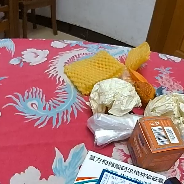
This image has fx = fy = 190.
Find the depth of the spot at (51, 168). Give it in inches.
7.6 in
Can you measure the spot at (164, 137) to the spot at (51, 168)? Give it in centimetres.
12.4 cm
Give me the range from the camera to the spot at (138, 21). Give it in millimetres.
1502 mm
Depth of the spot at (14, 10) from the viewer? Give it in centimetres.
125.4 cm
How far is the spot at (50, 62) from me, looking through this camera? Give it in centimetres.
37.5 cm
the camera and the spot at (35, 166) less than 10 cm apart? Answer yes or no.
No
